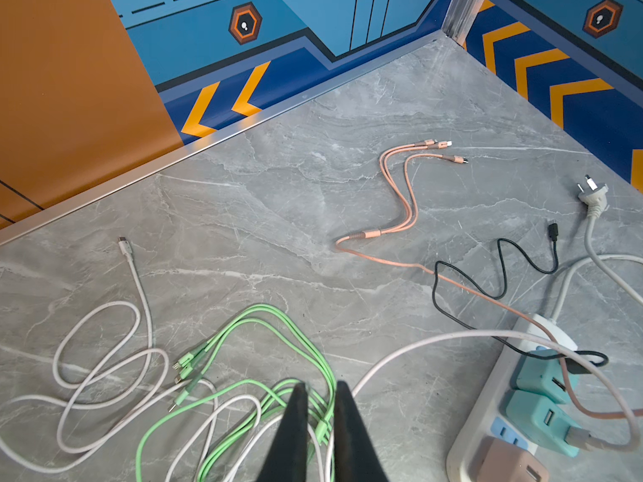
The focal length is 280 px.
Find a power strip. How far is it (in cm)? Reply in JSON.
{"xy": [487, 423], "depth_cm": 26.9}
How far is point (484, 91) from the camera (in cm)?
50.3
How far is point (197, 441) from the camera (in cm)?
27.4
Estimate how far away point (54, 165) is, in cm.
35.5
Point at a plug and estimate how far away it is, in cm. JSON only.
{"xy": [593, 197], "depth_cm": 39.6}
